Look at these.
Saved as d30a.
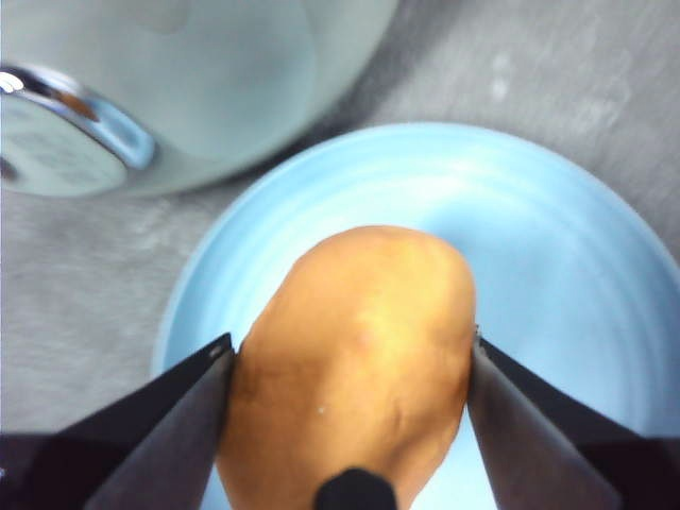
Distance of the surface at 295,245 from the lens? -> ~21.5 cm
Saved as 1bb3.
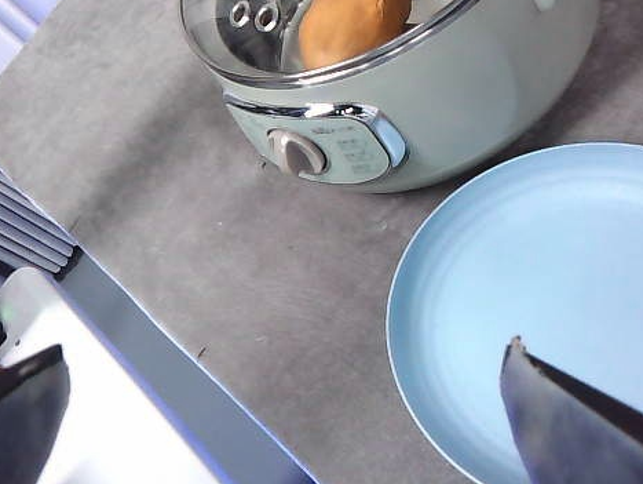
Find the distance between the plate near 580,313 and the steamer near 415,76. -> ~15.5 cm
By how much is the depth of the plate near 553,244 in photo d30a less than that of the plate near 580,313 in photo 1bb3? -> 14.4 cm
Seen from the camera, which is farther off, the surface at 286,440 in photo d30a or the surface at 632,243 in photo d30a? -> the surface at 632,243 in photo d30a
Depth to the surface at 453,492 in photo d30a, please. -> ~18.3 cm
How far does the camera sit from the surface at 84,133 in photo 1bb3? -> ~64.1 cm
